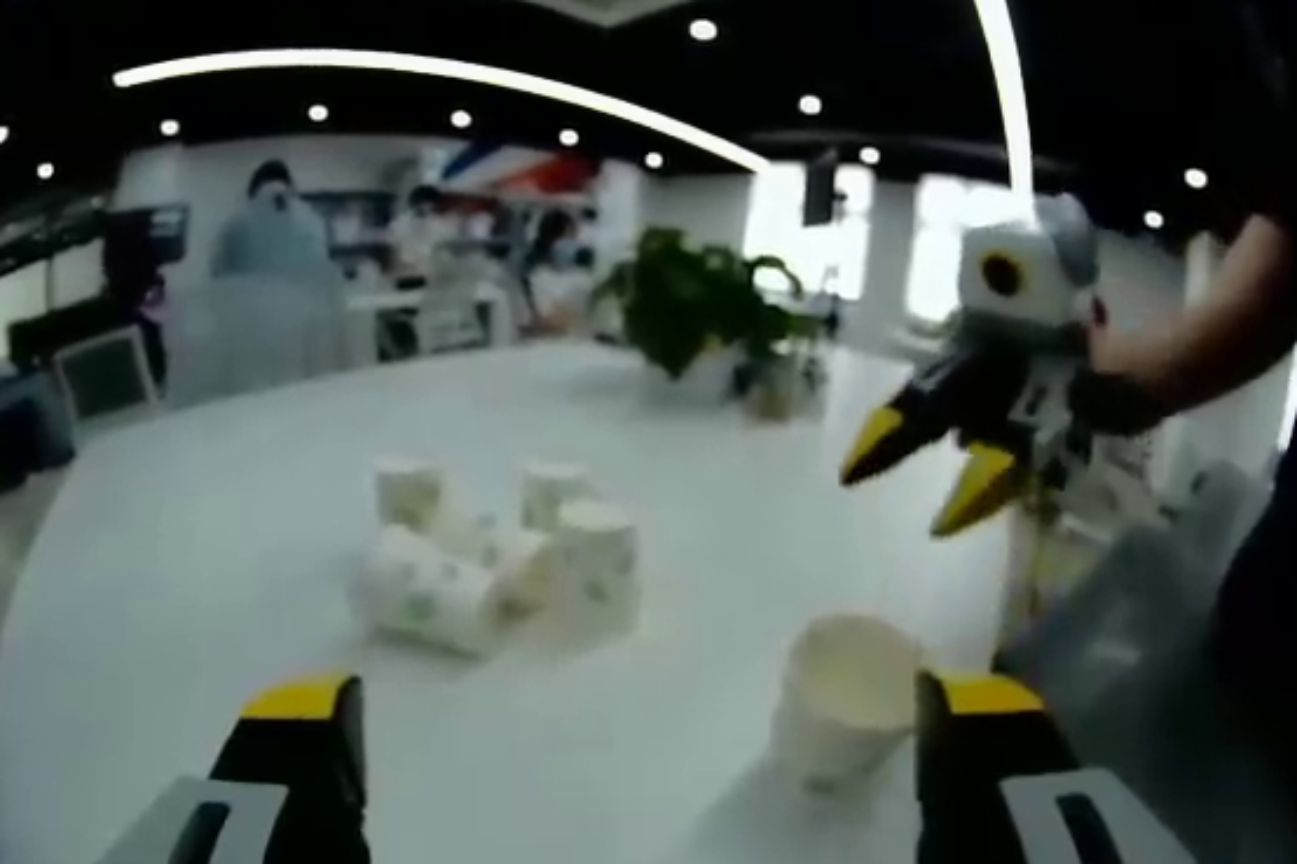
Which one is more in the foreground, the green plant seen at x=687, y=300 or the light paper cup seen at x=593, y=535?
the light paper cup

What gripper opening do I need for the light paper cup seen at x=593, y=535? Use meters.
0.049 m

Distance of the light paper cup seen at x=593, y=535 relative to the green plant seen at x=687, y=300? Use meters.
0.536 m

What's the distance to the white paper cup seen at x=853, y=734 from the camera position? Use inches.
6.4 in

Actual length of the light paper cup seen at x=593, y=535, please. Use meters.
0.089 m

